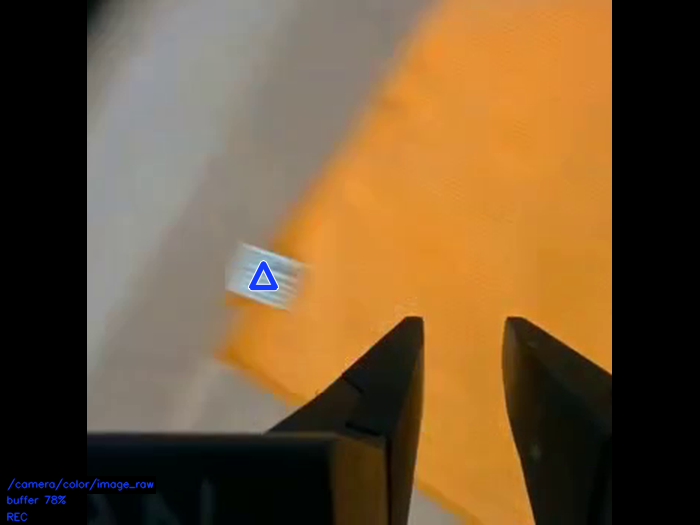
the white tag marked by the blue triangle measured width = 0.02 m.
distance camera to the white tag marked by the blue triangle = 0.21 m.
